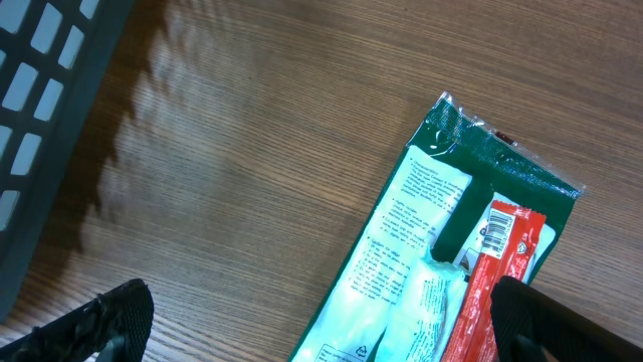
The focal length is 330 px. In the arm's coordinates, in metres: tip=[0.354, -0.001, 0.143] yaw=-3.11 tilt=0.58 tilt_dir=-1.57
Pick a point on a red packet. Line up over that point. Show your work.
Red packet: at (516, 222)
Going straight down, the gripper lands at: (316, 250)
Offset right in the image ≈ 0.147 m
Offset up in the image ≈ 0.022 m
Image right, in the arm's axes = (cos(yaw), sin(yaw)) = (cos(-3.11), sin(-3.11)) = (-1.000, -0.032)
Image up, in the arm's axes = (-sin(yaw), cos(yaw)) = (0.032, -1.000)
Move = offset right · image right + offset up · image up = 0.147 · (-1.000, -0.032) + 0.022 · (0.032, -1.000) = (-0.146, -0.027) m
Goal = tip + move = (0.354, -0.001) + (-0.146, -0.027) = (0.208, -0.028) m
Distance to move = √((-0.146)² + (-0.027)²) = 0.148 m
Lined up before moving (within 0.02 m)? 0.148 ≥ 0.02, so no
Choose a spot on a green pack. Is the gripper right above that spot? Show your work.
Green pack: at (463, 166)
Going straight down, the gripper lands at: (316, 250)
Offset right in the image ≈ 0.112 m
Offset up in the image ≈ 0.065 m
Image right, in the arm's axes = (cos(yaw), sin(yaw)) = (cos(-3.11), sin(-3.11)) = (-1.000, -0.032)
Image up, in the arm's axes = (-sin(yaw), cos(yaw)) = (0.032, -1.000)
Move = offset right · image right + offset up · image up = 0.112 · (-1.000, -0.032) + 0.065 · (0.032, -1.000) = (-0.110, -0.069) m
Goal = tip + move = (0.354, -0.001) + (-0.110, -0.069) = (0.244, -0.070) m
Distance to move = √((-0.110)² + (-0.069)²) = 0.130 m
Lined up (within 0.02 m)? 0.130 ≥ 0.02, so no
